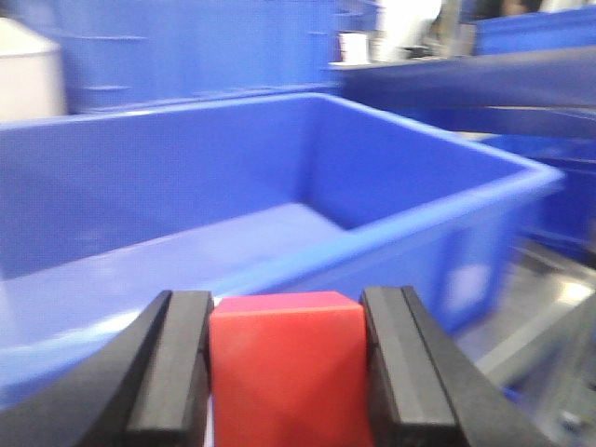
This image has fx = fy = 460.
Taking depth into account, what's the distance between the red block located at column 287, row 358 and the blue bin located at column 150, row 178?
49.0cm.
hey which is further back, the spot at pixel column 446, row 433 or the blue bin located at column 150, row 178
The blue bin located at column 150, row 178.
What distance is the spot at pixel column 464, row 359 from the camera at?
8.4cm.
